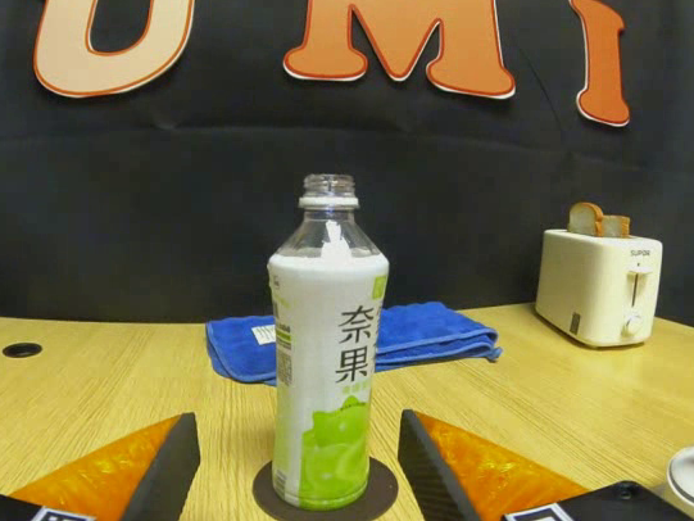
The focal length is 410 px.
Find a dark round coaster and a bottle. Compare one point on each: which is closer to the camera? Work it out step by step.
Dark round coaster: at (371, 504), depth ≈ 20.3 cm
Bottle: at (330, 267), depth ≈ 18.2 cm
Comparison: 18.2 < 20.3
Closer: bottle
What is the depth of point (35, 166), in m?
0.541
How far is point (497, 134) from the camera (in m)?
0.614
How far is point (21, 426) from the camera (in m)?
0.265
